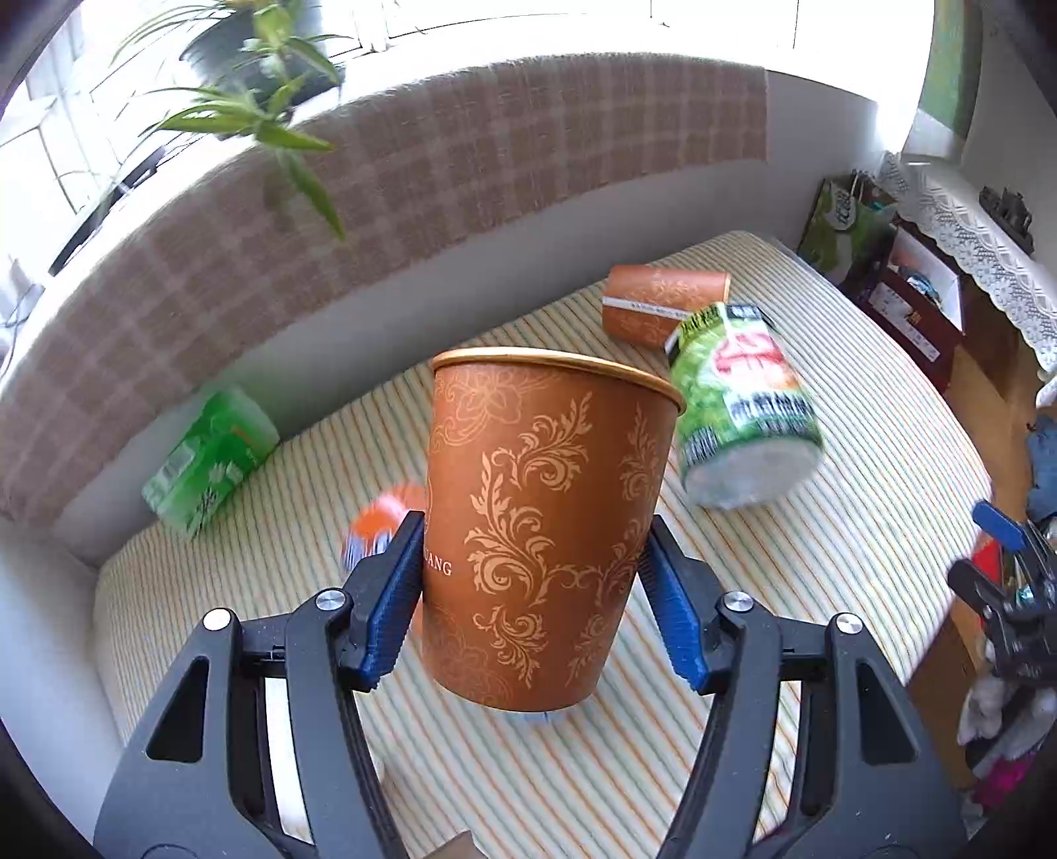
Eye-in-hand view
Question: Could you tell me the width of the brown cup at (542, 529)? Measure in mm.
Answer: roughly 54 millimetres

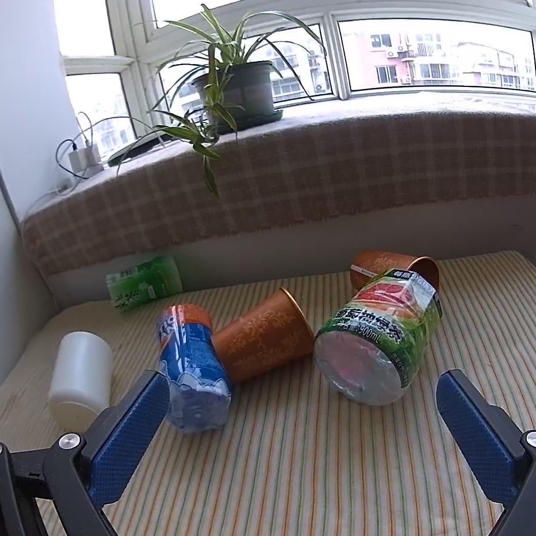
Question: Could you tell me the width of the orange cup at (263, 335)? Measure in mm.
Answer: roughly 59 millimetres

